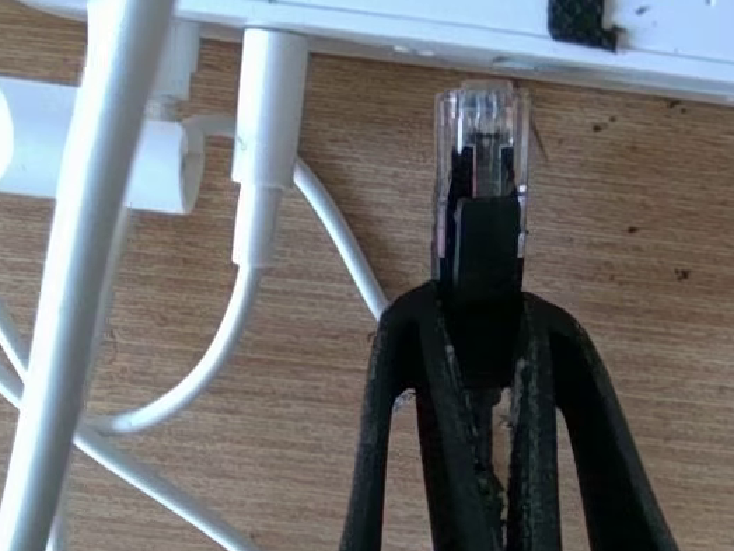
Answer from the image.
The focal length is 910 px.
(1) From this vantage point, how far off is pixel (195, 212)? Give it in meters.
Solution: Approx. 0.145 m.
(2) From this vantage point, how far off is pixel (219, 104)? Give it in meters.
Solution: Approx. 0.143 m.
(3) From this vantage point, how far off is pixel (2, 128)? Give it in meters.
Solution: Approx. 0.117 m.
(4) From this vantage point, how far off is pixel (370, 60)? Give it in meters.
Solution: Approx. 0.140 m.
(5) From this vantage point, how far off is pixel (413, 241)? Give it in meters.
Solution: Approx. 0.143 m.
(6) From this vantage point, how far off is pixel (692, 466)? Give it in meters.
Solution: Approx. 0.148 m.
